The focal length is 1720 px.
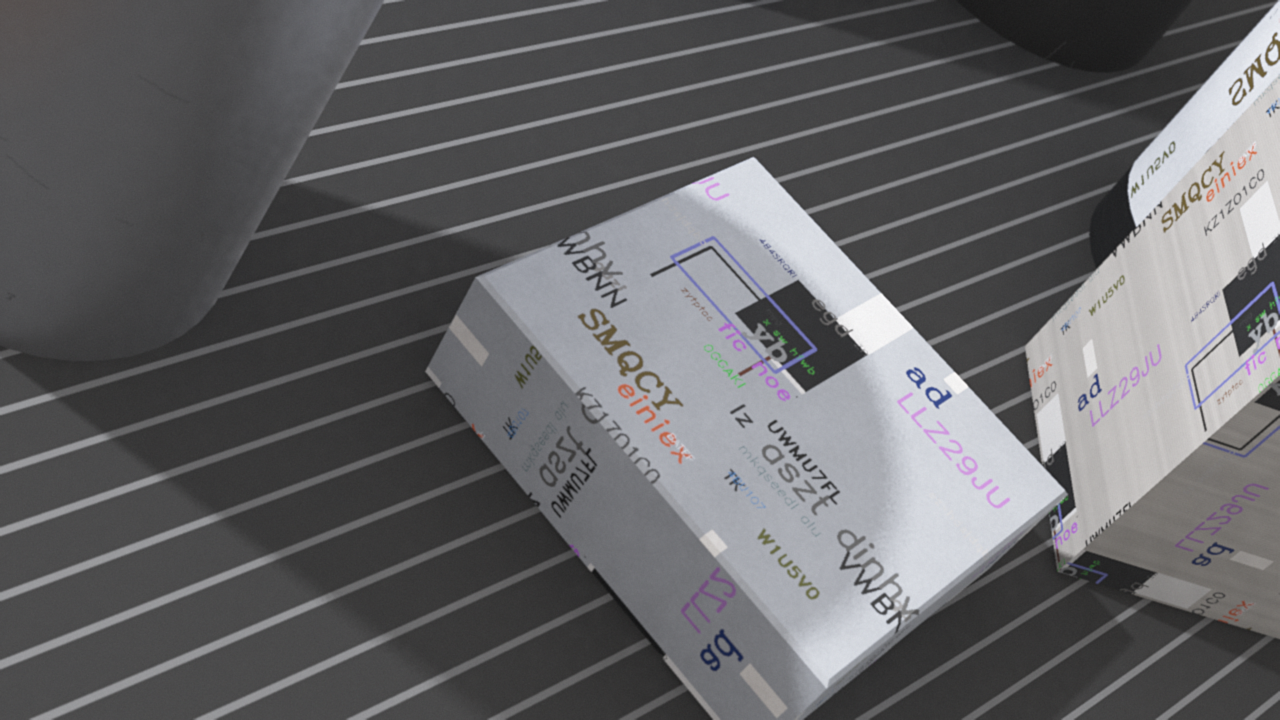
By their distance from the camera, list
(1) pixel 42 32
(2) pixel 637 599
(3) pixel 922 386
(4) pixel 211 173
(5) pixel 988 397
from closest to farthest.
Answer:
(1) pixel 42 32, (4) pixel 211 173, (2) pixel 637 599, (3) pixel 922 386, (5) pixel 988 397

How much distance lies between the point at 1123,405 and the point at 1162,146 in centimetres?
8.5

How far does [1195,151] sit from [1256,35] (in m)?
0.026

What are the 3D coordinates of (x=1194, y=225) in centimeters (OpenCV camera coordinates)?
(10.0, -2.4, 31.1)

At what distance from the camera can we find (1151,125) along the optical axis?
1.421 ft

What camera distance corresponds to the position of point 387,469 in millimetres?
272

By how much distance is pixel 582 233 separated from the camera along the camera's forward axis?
0.931ft

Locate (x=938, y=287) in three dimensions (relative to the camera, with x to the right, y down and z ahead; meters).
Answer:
(0.062, -0.015, 0.358)

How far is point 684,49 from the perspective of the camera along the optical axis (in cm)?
37.2

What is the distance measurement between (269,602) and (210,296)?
0.050m

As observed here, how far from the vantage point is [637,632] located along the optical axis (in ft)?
0.896

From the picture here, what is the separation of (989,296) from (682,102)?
0.251 feet

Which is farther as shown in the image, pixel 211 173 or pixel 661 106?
pixel 661 106

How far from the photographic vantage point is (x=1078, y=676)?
1.006 feet

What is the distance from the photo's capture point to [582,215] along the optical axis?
1.071 ft

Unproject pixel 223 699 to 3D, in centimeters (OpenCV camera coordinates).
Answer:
(-5.7, 4.7, 23.7)

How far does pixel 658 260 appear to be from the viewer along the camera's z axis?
0.943 ft

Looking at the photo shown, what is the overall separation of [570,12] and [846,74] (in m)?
0.068

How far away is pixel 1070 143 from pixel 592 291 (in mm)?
180

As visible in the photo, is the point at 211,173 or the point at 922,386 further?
the point at 922,386

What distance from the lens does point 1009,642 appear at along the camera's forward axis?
30.5 cm

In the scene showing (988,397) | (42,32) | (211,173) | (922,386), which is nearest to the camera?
(42,32)

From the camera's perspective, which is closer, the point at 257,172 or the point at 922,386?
the point at 257,172
